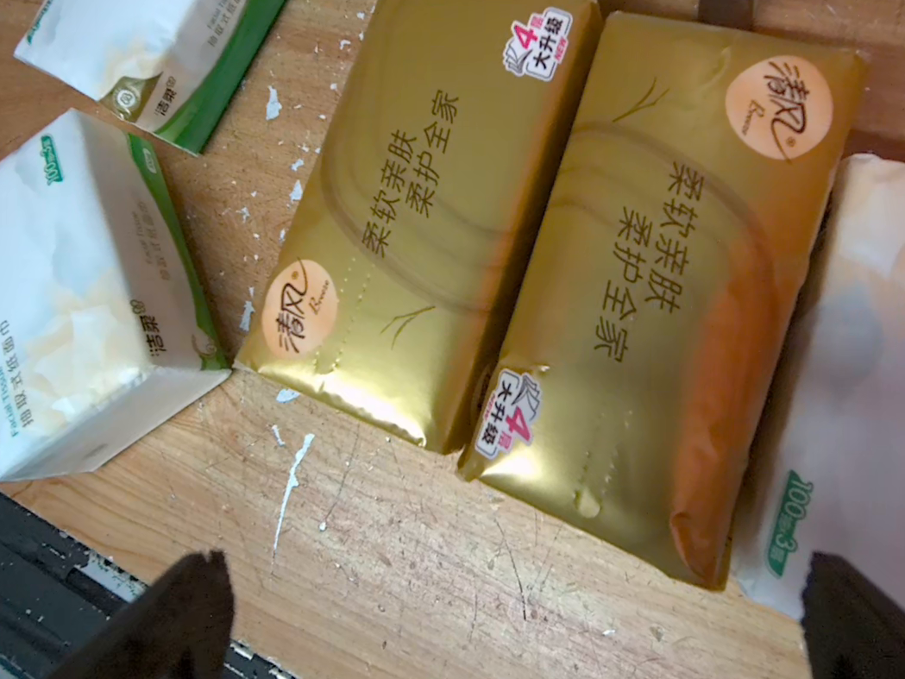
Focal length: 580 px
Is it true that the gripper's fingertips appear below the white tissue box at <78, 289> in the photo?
Yes.
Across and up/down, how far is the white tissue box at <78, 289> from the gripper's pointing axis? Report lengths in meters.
0.194 m left and 0.034 m down.
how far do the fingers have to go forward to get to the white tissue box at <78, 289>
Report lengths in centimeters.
15.4 cm.
